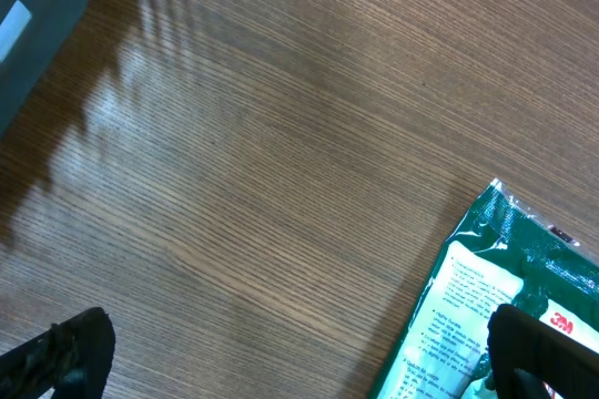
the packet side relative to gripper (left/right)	Right
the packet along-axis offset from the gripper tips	0.118 m
